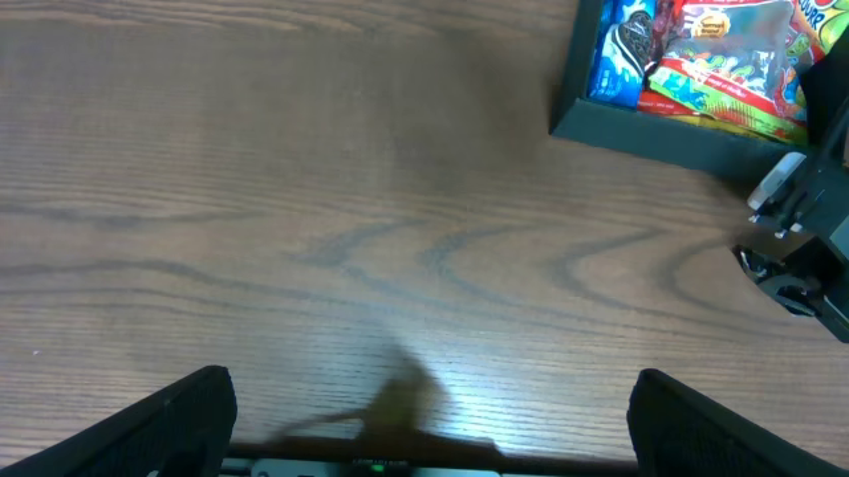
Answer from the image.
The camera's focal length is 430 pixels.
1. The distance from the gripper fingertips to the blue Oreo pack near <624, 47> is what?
12.4 in
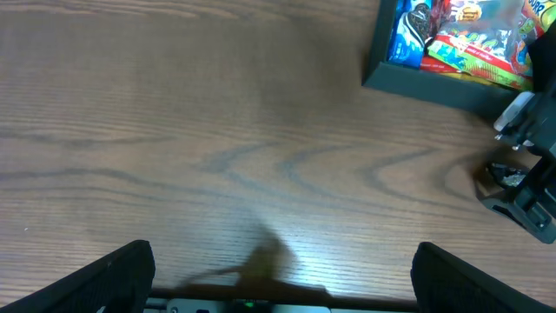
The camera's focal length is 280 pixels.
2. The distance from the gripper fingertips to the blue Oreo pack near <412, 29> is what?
12.4 in
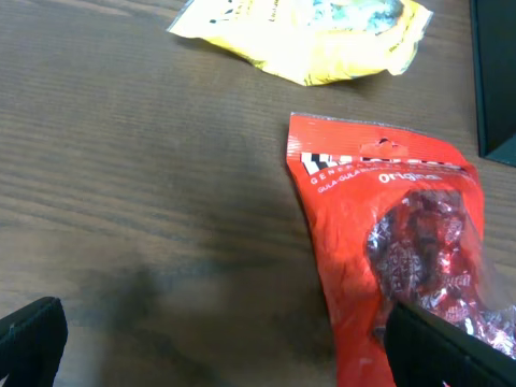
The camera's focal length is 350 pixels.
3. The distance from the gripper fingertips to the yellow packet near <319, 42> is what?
7.8 in
